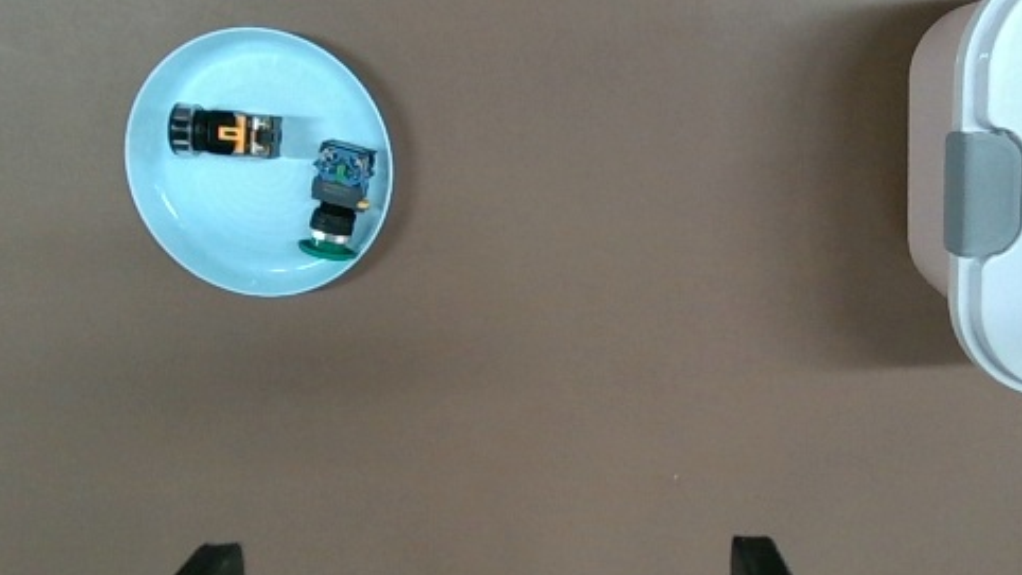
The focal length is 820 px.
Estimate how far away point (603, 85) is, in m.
0.562
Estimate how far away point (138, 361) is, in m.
0.615
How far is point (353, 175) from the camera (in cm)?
55.3
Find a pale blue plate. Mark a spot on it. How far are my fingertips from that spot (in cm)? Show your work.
Where the fingertips would meet: at (493, 555), depth ≈ 16.4 cm
Pale blue plate: at (230, 215), depth ≈ 58.5 cm
Ahead = object depth − fingertip depth = 58.5 − 16.4 = 42.1 cm
Right of the fingertips ≈ -21.5 cm
Down from the fingertips ≈ -8.3 cm
Straight-line distance = √(ahead² + right² + down²) = √(42.1² + (-21.5)² + (-8.3)²) = 48.0 cm
